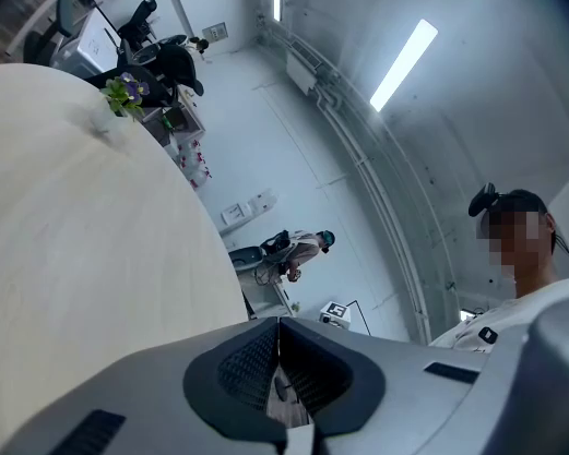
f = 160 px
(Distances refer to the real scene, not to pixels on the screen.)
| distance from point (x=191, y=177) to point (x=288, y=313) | 2.75 metres |
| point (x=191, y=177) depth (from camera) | 2.59 metres |
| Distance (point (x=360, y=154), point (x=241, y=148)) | 2.18 metres |
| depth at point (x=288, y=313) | 2.22 metres |
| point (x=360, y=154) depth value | 2.58 metres |
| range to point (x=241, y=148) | 3.05 metres |
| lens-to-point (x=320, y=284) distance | 2.96 metres |
